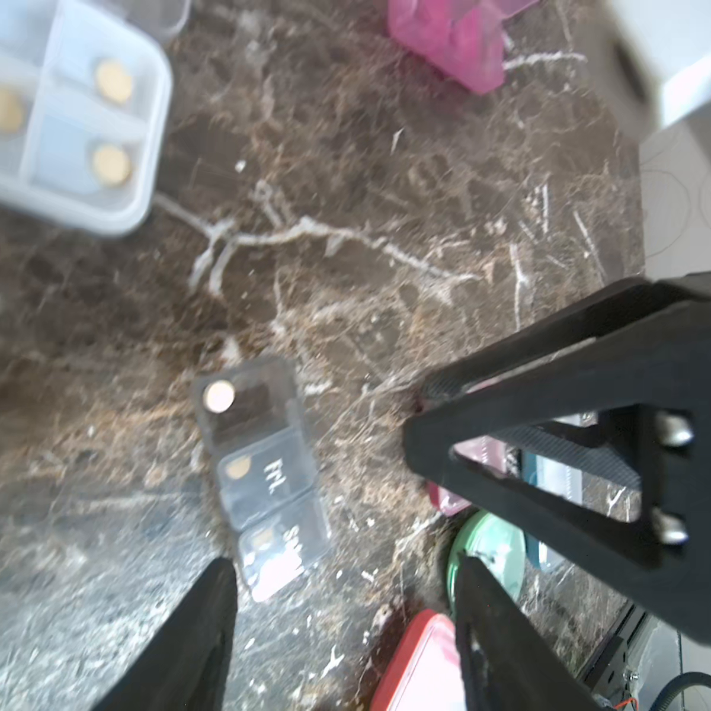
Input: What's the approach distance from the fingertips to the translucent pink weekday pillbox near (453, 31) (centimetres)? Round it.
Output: 22
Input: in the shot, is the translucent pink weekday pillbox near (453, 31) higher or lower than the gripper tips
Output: higher
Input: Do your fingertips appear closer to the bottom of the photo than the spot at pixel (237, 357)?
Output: yes
